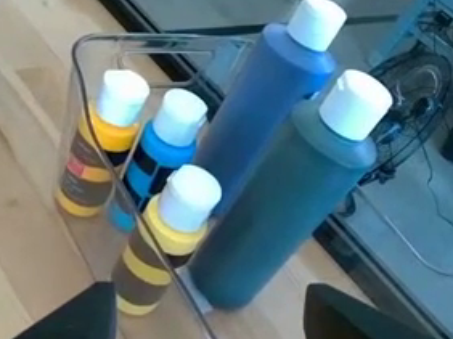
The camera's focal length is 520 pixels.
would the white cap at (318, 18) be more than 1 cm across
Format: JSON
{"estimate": true}

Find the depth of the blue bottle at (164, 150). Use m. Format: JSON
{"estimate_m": 0.305}

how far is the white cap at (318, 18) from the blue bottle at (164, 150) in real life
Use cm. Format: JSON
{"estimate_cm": 11.5}

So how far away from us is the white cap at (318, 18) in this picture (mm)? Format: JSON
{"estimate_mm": 295}

